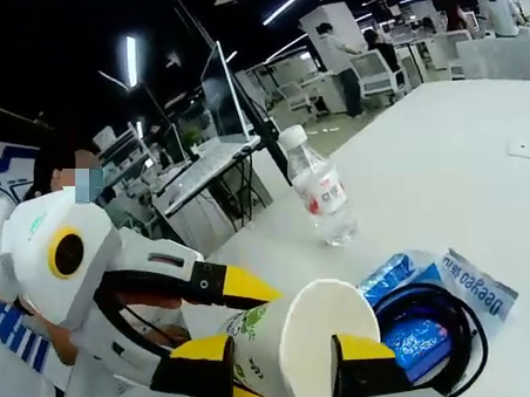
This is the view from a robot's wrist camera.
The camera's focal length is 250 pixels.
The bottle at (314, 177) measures 57 millimetres across.
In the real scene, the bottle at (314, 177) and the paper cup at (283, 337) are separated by 232 millimetres, point to point.
